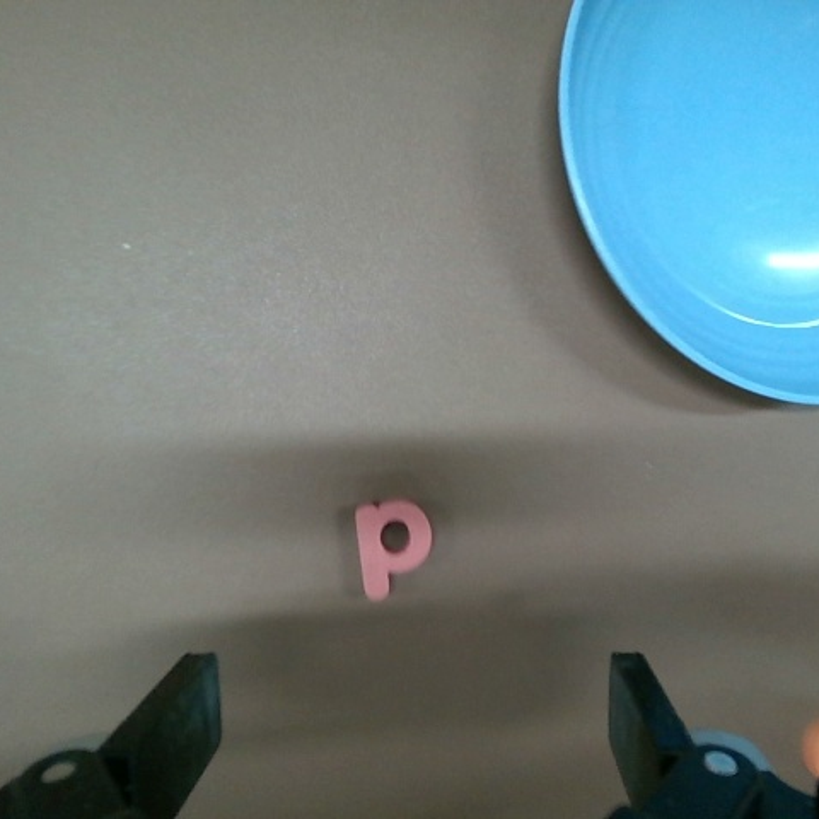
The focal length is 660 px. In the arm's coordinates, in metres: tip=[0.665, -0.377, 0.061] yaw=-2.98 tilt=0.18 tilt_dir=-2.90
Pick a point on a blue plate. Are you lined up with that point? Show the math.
Blue plate: pixel (784, 161)
Going straight down, the gripper lands at: (393, 581)
Gap right in the image ~ 0.153 m
Gap up in the image ~ 0.150 m
Image right, in the arm's axes = (cos(yaw), sin(yaw)) = (cos(-2.98), sin(-2.98)) = (-0.987, -0.161)
Image up, in the arm's axes = (-sin(yaw), cos(yaw)) = (0.161, -0.987)
Move = gap right * image right + gap up * image up = 0.153 * (-0.987, -0.161) + 0.150 * (0.161, -0.987) = (-0.127, -0.173) m
Target = tip + move = (0.665, -0.377) + (-0.127, -0.173) = (0.538, -0.550) m
Distance to move = sqrt((-0.127)**2 + (-0.173)**2) = 0.215 m
Lined up (within 0.02 m)? 0.215 >= 0.02, so no
